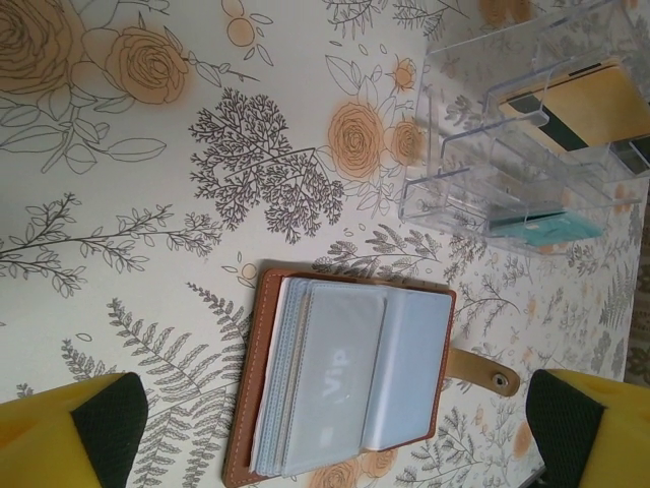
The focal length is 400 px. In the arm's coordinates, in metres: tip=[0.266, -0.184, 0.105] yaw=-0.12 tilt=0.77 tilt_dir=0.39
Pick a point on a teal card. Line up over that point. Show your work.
Teal card: at (538, 229)
Spot straight below the gripper: (190, 311)
Gap right in the picture ≈ 0.253 m
Gap up in the picture ≈ 0.021 m
Picture right, in the arm's axes = (cos(yaw), sin(yaw)) = (cos(-0.12), sin(-0.12)) = (0.993, -0.120)
Picture up, in the arm's axes = (-sin(yaw), cos(yaw)) = (0.120, 0.993)
Move = gap right * picture right + gap up * picture up = 0.253 * (0.993, -0.120) + 0.021 * (0.120, 0.993) = (0.254, -0.010) m
New position = tip + move = (0.266, -0.184) + (0.254, -0.010) = (0.520, -0.194) m
Length of the move = sqrt(0.254^2 + (-0.010)^2) = 0.254 m
Lined up before moving (within 0.02 m)? 0.254 >= 0.02, so no
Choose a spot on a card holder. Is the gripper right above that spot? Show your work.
Card holder: at (345, 377)
Spot straight below the gripper: (190, 311)
Gap right in the picture ≈ 0.076 m
Gap up in the picture ≈ -0.047 m
Picture right, in the arm's axes = (cos(yaw), sin(yaw)) = (cos(-0.12), sin(-0.12)) = (0.993, -0.120)
Picture up, in the arm's axes = (-sin(yaw), cos(yaw)) = (0.120, 0.993)
Move = gap right * picture right + gap up * picture up = 0.076 * (0.993, -0.120) + (-0.047) * (0.120, 0.993) = (0.070, -0.056) m
New position = tip + move = (0.266, -0.184) + (0.070, -0.056) = (0.336, -0.240) m
Length of the move = sqrt(0.070^2 + (-0.056)^2) = 0.090 m
Lined up (within 0.02 m)? 0.090 >= 0.02, so no
